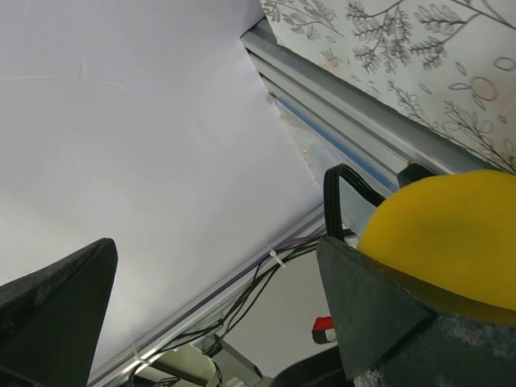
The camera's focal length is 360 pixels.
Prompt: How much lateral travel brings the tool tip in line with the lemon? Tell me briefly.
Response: 7.7 centimeters right, more or less.

